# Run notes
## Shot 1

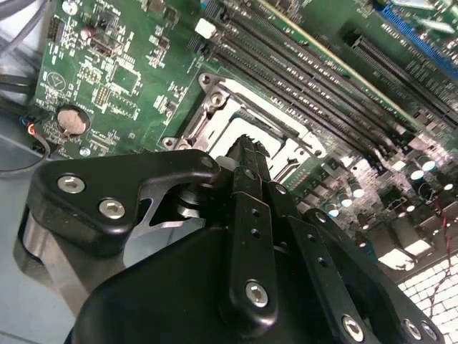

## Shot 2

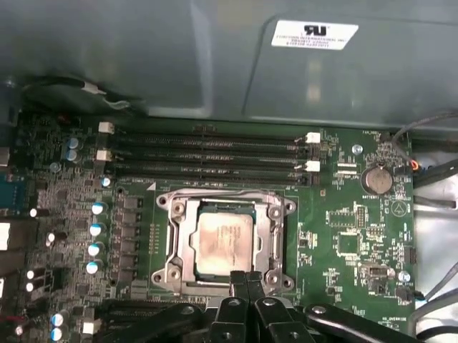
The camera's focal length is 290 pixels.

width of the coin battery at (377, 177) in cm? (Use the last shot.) Approximately 2.3 cm
